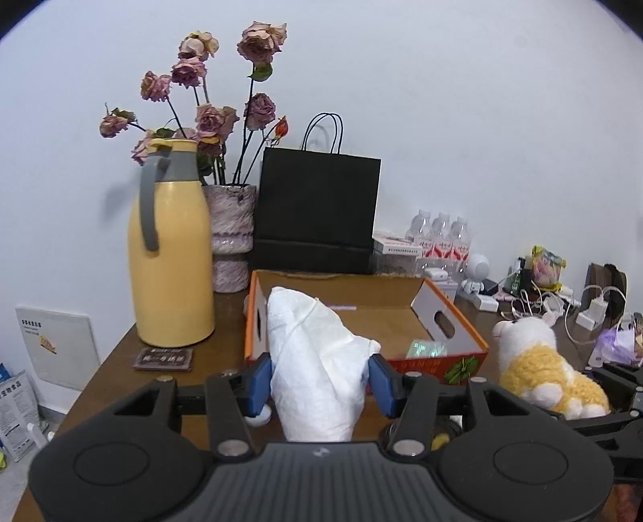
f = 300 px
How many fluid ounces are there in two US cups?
Two US cups hold 16 US fluid ounces.
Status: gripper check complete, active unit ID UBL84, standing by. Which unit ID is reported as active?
The active unit ID is UBL84.
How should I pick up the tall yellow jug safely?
Upright, by its grey handle
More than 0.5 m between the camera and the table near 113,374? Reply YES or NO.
NO
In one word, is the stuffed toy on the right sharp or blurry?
Sharp
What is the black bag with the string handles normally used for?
It is normally used for carrying shopping or gifts.
